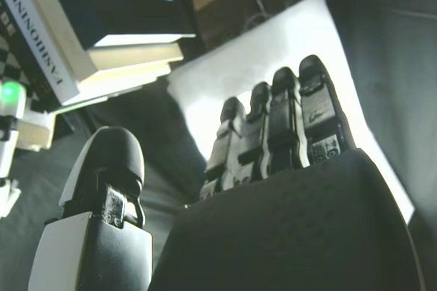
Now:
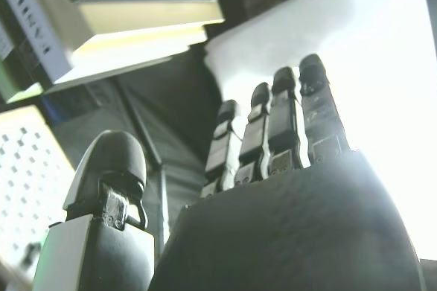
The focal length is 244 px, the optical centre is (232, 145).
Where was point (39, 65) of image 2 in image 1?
[50, 93]
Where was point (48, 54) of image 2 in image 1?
[60, 84]
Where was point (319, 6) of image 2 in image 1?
[260, 42]
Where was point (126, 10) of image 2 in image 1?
[116, 54]
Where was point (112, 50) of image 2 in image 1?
[105, 80]
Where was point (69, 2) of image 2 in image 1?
[82, 50]
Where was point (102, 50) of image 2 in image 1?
[98, 81]
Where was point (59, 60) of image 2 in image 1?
[70, 88]
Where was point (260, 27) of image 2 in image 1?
[214, 60]
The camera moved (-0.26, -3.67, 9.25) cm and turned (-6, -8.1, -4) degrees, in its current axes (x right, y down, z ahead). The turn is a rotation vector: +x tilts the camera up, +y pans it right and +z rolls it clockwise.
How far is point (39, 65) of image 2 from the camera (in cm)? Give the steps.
In image 1: (50, 93)
Lens distortion: small
Without the rotation = (50, 93) rotated by (6, 8.1, 4) degrees = (99, 61)
Parallax in x = 99 - 39 = 60 px
Pixels from centre = 99 - 232 = -133 px
Depth = (focal length · move right - pixels from centre · move ahead) / parallax = (244 · (-0.26) - (-133) · 9.25) / 60 = (-63.44 - (-1230.25)) / 60 = 1166.81 / 60 = 19.4 cm
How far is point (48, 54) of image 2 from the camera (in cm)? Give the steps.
In image 1: (60, 84)
Lens distortion: small
Without the rotation = (60, 84) rotated by (6, 8.1, 4) degrees = (108, 52)
Parallax in x = 108 - 48 = 60 px
Pixels from centre = 108 - 232 = -124 px
Depth = (focal length · move right - pixels from centre · move ahead) / parallax = (244 · (-0.26) - (-124) · 9.25) / 60 = (-63.44 - (-1147)) / 60 = 1083.56 / 60 = 18.1 cm
